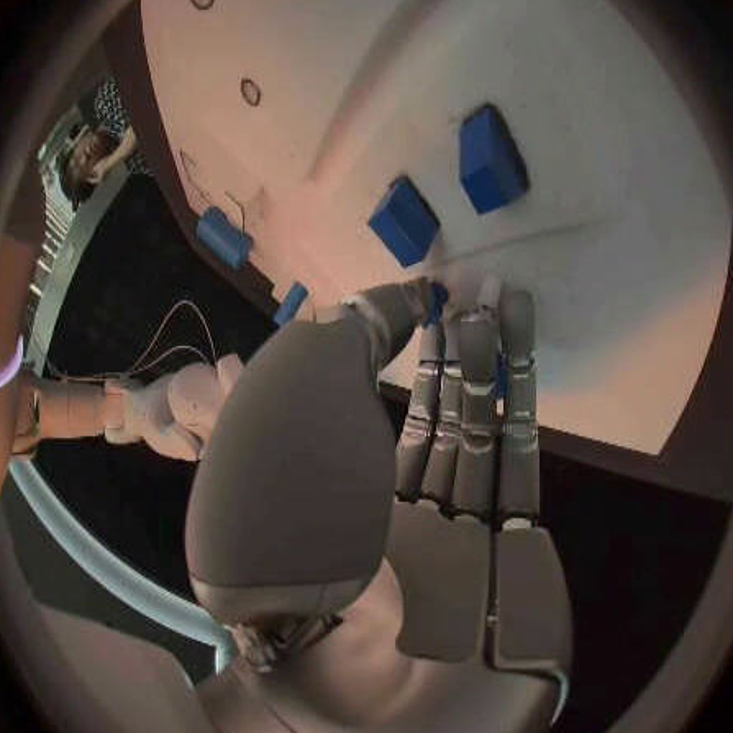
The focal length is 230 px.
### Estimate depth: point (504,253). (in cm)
7.1cm

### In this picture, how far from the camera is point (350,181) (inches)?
3.4in

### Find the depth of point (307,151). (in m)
0.081m

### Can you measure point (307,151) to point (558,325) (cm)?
12.8cm

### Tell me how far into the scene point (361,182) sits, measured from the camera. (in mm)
85mm

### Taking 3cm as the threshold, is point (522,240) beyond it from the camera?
yes

